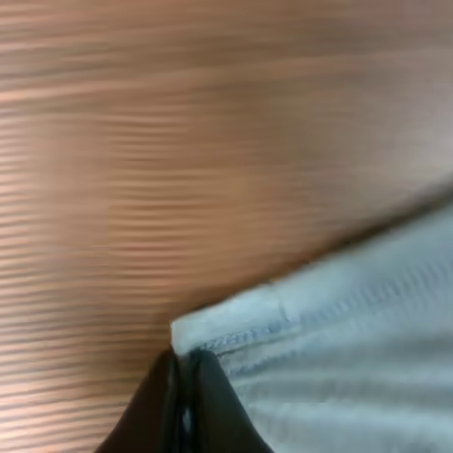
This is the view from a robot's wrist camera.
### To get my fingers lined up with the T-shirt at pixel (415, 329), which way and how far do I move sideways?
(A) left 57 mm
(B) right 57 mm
B

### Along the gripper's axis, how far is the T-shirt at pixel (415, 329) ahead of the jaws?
8 mm

